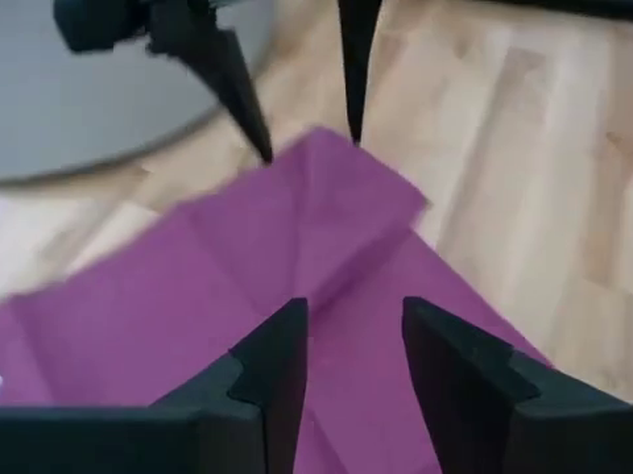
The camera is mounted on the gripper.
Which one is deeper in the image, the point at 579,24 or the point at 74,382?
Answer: point at 579,24
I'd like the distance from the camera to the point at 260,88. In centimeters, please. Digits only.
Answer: 37.7
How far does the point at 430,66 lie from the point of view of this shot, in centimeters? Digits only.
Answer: 38.1
